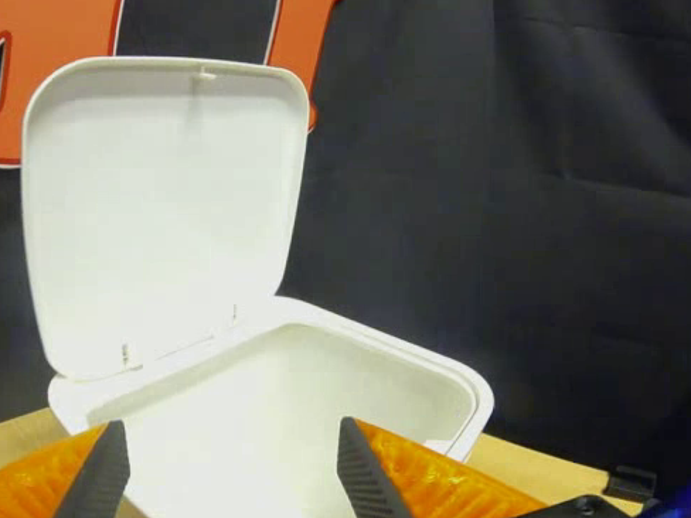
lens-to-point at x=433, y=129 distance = 72.9 centimeters
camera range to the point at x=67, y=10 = 26.9 centimeters
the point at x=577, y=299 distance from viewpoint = 74.7 centimeters
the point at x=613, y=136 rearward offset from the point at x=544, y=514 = 58.1 centimeters
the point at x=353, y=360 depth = 30.2 centimeters
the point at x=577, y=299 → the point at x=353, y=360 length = 61.1 centimeters
